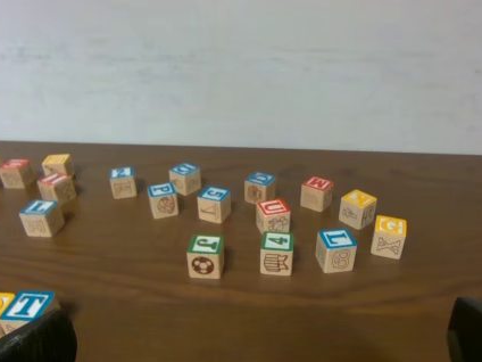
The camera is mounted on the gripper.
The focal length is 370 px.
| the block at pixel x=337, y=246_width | 38mm |
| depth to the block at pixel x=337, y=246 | 347mm |
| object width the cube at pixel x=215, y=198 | 37mm |
